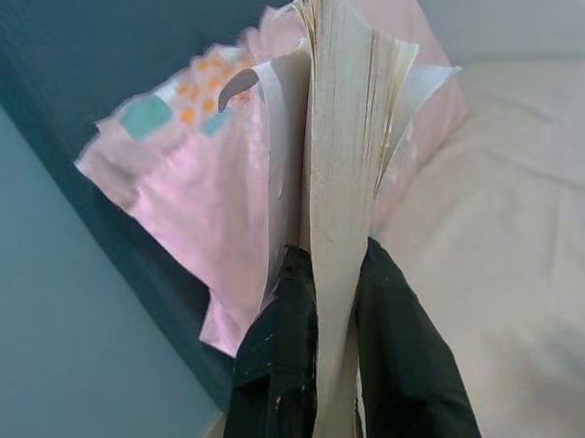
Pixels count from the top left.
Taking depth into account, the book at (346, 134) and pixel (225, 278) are 14.6 inches apart.
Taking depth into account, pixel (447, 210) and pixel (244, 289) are 13.6 inches apart.
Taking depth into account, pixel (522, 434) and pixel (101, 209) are 19.2 inches apart.
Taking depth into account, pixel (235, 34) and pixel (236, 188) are 10.4 inches apart.
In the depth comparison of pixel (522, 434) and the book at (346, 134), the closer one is the book at (346, 134).
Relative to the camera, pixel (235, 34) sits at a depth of 21.6 inches.
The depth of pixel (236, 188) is 16.3 inches.
